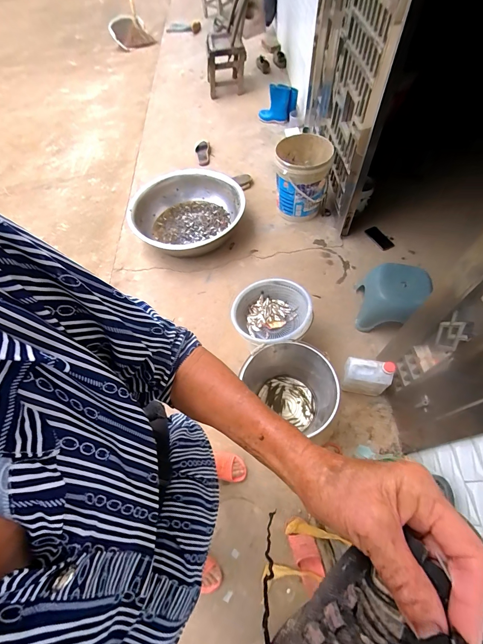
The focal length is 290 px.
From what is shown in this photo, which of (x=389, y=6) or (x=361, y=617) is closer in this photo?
(x=361, y=617)

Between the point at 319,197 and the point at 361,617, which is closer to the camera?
the point at 361,617

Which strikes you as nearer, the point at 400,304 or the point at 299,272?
the point at 400,304

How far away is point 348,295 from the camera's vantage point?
1.434 metres

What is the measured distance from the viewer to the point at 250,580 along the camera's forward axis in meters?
0.924

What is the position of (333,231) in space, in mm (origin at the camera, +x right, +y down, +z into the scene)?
(516, -508, 1623)

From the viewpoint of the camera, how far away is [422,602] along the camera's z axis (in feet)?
0.470

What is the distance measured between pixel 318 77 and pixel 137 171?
122.4 cm

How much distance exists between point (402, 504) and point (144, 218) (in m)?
1.810

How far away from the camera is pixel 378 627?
15.9cm

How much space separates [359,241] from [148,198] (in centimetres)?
121.8

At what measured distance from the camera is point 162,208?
5.518ft

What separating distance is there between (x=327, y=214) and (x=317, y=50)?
842 mm

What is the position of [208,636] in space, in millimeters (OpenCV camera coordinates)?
(-98, 941, 877)

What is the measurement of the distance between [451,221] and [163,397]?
5.865ft

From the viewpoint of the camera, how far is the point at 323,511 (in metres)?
0.182

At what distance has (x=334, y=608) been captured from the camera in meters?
0.181

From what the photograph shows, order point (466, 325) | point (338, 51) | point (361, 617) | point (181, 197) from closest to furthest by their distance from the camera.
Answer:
point (361, 617)
point (466, 325)
point (338, 51)
point (181, 197)

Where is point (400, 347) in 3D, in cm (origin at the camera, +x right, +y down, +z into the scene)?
(63.6, 10.0, 115.4)

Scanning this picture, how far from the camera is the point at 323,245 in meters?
1.593

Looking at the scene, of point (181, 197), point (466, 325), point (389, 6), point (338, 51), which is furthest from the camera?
point (181, 197)

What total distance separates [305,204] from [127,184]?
1170 mm

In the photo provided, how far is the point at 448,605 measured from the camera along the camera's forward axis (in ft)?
0.485
